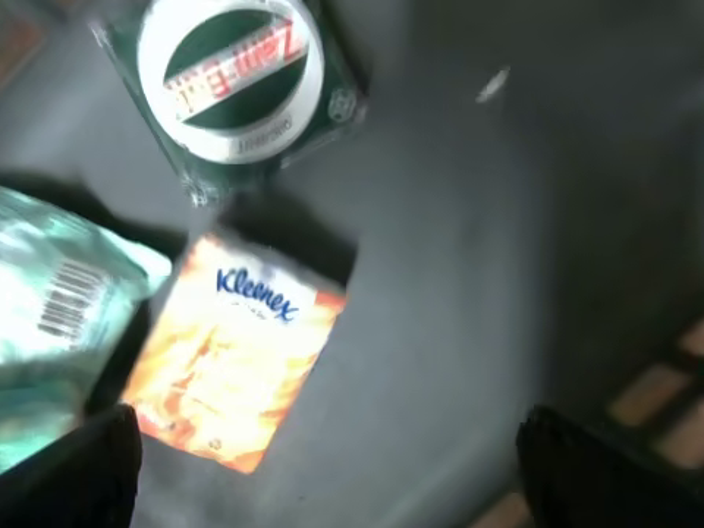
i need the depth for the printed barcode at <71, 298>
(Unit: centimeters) 15 cm.
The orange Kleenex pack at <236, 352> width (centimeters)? 5 cm.
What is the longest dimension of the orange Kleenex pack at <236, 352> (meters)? 0.08 m.
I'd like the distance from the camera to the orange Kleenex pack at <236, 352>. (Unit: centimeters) 16 cm.
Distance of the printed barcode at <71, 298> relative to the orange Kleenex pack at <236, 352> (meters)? 0.06 m.
